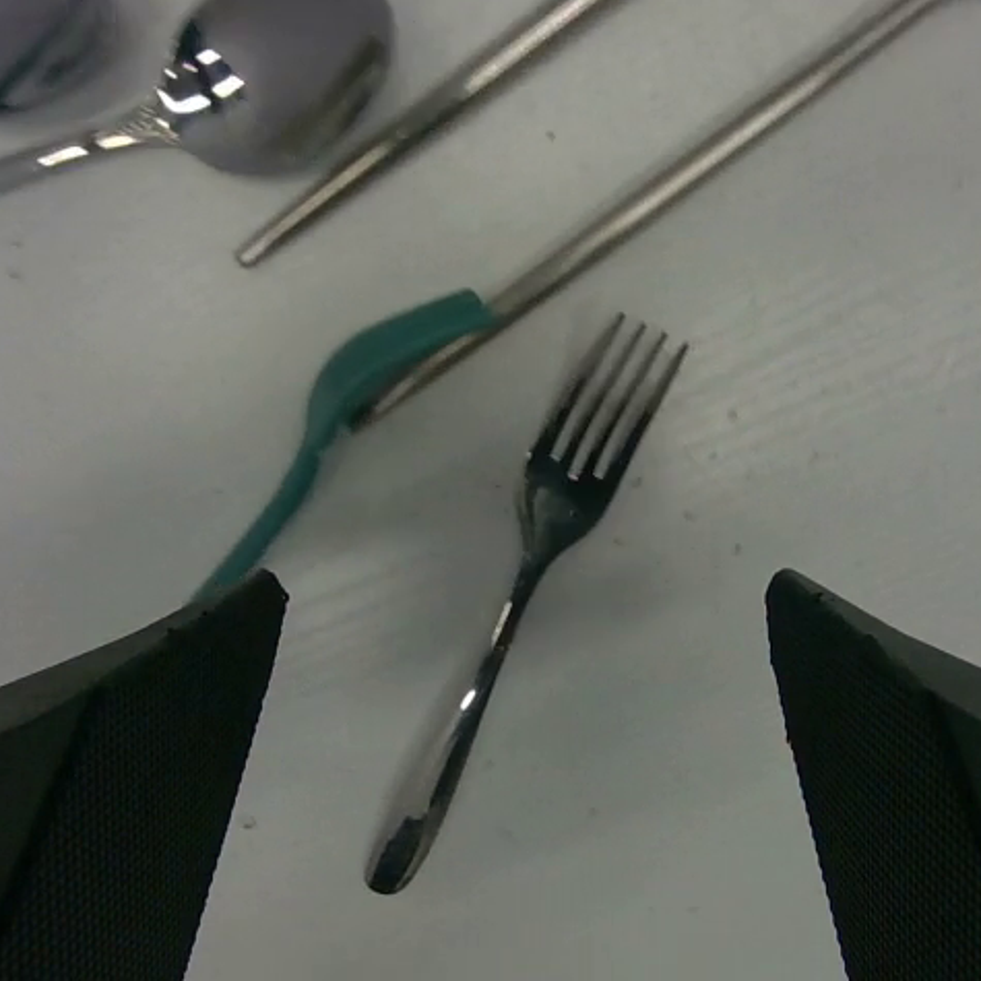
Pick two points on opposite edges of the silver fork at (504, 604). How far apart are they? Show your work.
Real span ~ 16.1 cm
Opposite edges: (367, 872), (646, 328)
Span in the image = sqrt((646 - 367)**2 + (872 - 328)**2) = 611 px
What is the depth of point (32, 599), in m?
0.191
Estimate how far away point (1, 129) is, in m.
0.164
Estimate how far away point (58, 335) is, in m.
0.176
